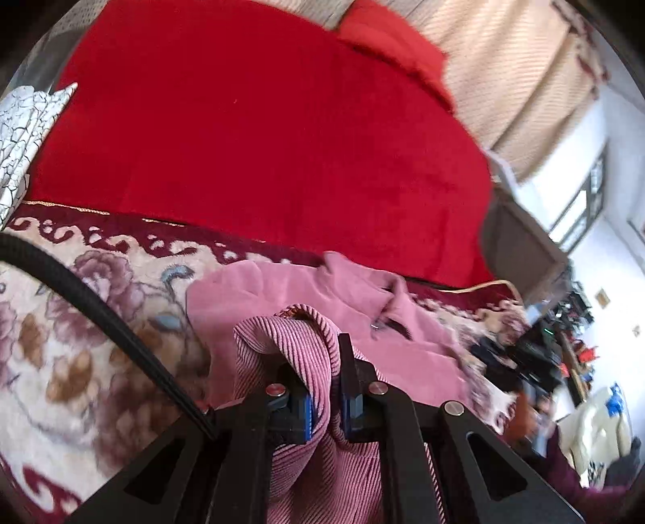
### Which of these two is further from the camera: pixel (473,431), pixel (415,251)?
Pixel (415,251).

### Let me know the depth of pixel (339,279). (Unit: millimeters) A rough figure will do.
361 mm.

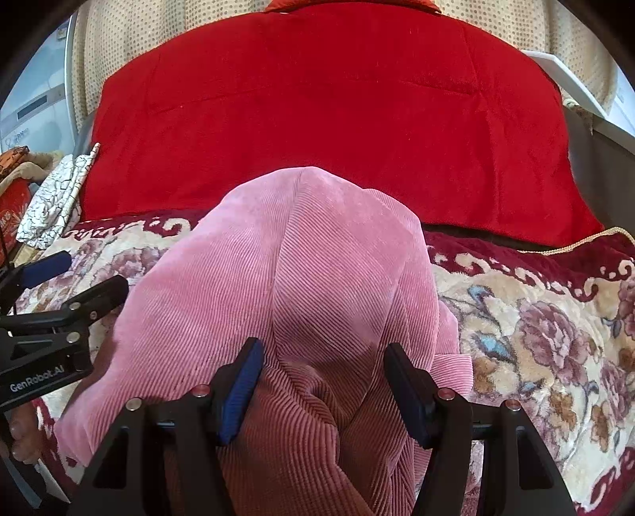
### Which of these two is further from the camera: pixel (199,241), pixel (136,399)?
Pixel (199,241).

### Let me know the depth of pixel (457,207). (Unit: millimeters) A rough figure will do.
325 mm.

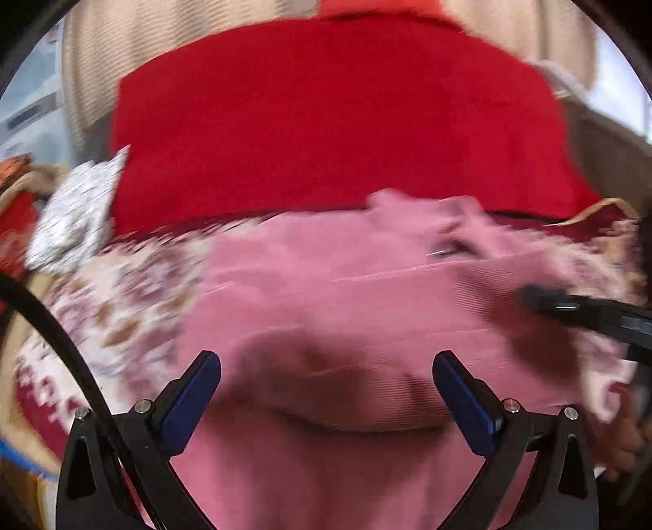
### Which of these two is further from the camera: pixel (348,106), pixel (475,246)?
Pixel (348,106).

### Let me know the depth of pixel (141,170). (Unit: millimeters) A rough figure will do.
429 mm.

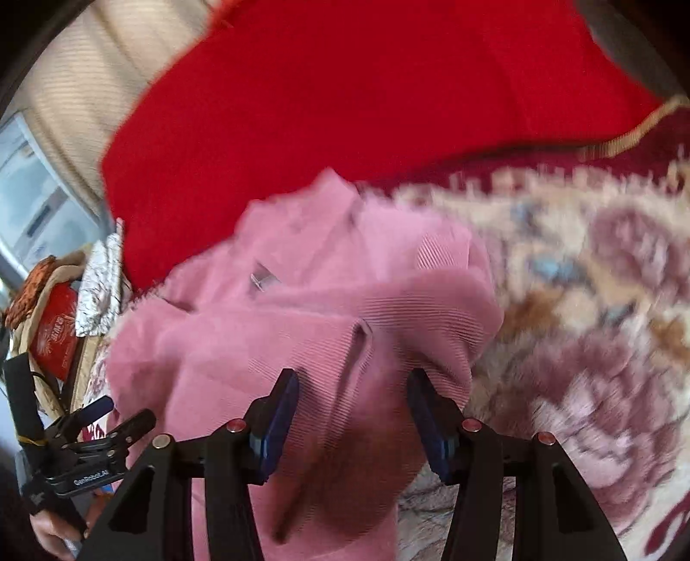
### Which of these two is further from the camera: pixel (412,198), pixel (127,262)?
Pixel (127,262).

### Let me know the depth of pixel (521,256). (Unit: millimeters) A rough figure will do.
174 mm.

